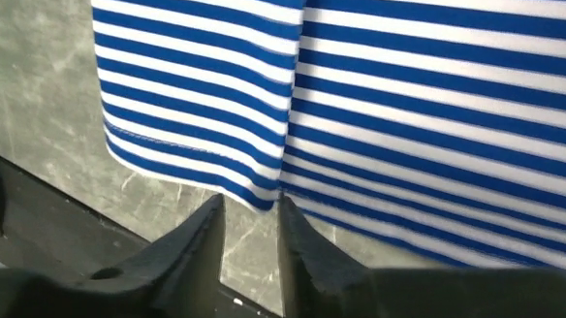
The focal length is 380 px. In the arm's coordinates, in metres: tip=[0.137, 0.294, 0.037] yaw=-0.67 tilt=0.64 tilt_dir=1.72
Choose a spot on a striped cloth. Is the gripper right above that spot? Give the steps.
Striped cloth: pixel (199, 7)
Spot straight below the gripper: (266, 189)
Gap right in the picture ≈ -0.030 m
Gap up in the picture ≈ 0.070 m
Picture right, in the arm's axes = (cos(yaw), sin(yaw)) = (cos(-0.67), sin(-0.67)) = (0.784, -0.621)
Picture up, in the arm's axes = (-sin(yaw), cos(yaw)) = (0.621, 0.784)
Move = gap right × picture right + gap up × picture up = -0.030 × (0.784, -0.621) + 0.070 × (0.621, 0.784) = (0.020, 0.074) m
Target = tip + move = (0.137, 0.294) + (0.020, 0.074) = (0.157, 0.368) m
Distance to move = √(0.020² + 0.074²) = 0.077 m
Lined up (within 0.02 m)? 0.077 ≥ 0.02, so no
